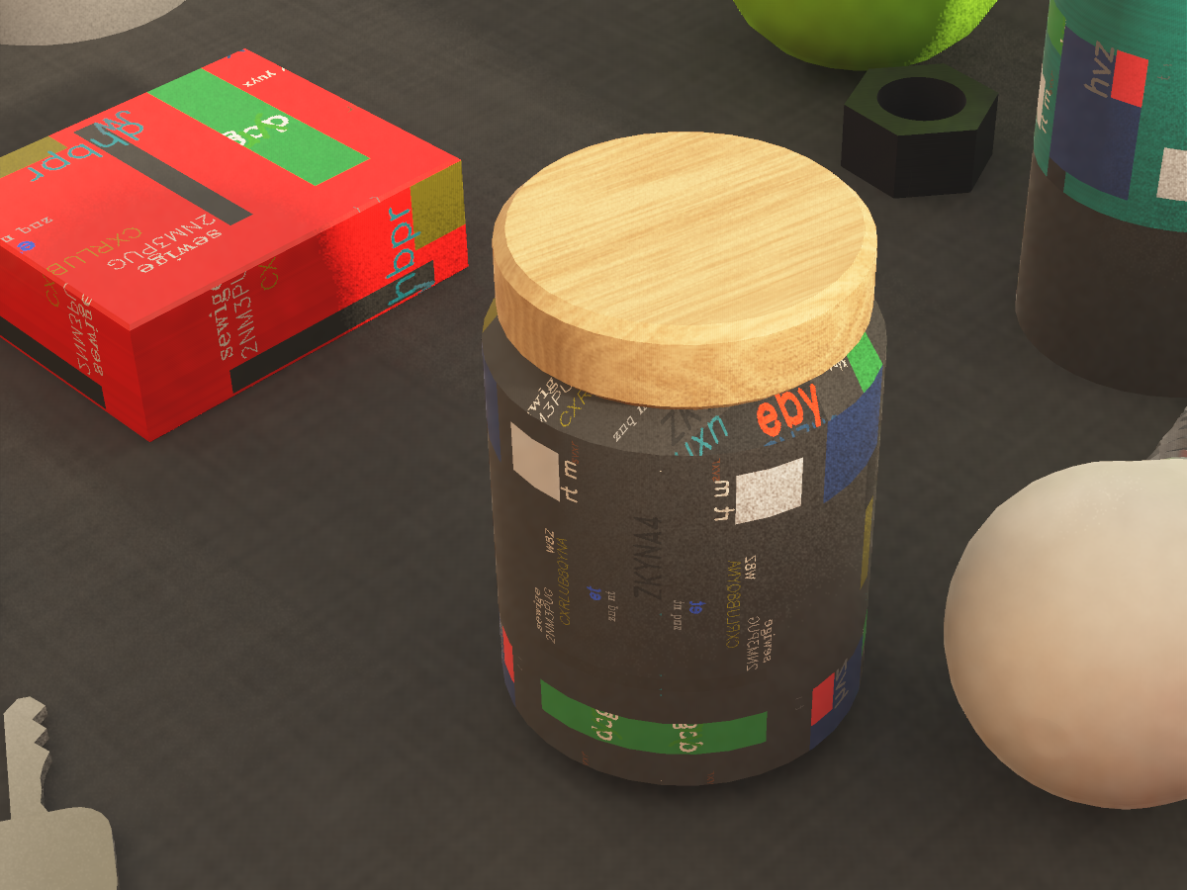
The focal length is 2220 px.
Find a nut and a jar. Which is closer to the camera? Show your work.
Nut: pixel (919, 130), depth ≈ 51.1 cm
Jar: pixel (684, 453), depth ≈ 32.4 cm
Comparison: 32.4 < 51.1
Closer: jar
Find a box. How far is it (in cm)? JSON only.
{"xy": [216, 237], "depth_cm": 45.9}
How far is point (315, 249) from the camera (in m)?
0.462
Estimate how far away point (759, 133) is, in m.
0.545
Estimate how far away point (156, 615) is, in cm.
41.1
